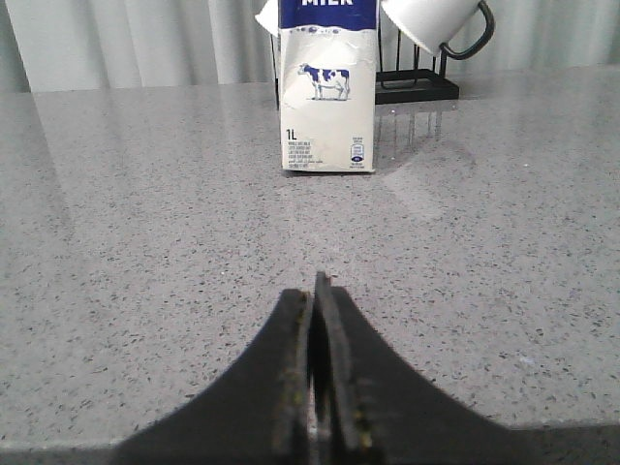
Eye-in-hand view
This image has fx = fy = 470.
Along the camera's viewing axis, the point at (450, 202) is 33.6 cm out.
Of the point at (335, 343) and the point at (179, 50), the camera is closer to the point at (335, 343).
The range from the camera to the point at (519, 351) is 20.5 cm.
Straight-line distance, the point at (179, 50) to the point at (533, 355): 68.4 cm.
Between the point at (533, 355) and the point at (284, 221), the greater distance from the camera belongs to the point at (284, 221).
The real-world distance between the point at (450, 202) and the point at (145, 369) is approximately 22.6 cm.
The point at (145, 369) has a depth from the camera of 20.6 cm.
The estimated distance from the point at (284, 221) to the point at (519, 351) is 16.8 cm.
